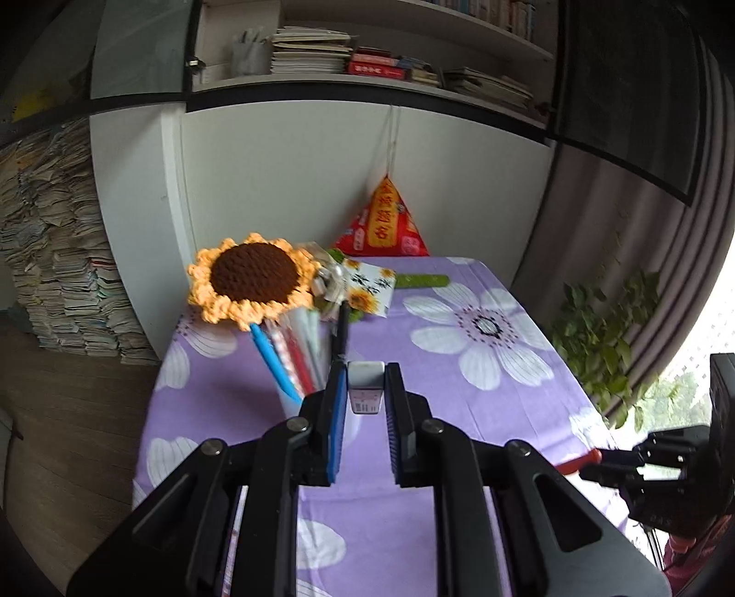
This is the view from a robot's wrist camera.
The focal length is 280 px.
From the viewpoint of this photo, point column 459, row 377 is 34 centimetres away.
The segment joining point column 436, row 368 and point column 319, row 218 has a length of 49 centimetres.
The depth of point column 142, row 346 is 79 centimetres.
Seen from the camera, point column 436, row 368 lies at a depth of 35 centimetres.
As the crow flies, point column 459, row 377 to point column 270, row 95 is 67 centimetres.
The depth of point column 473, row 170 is 68 centimetres.
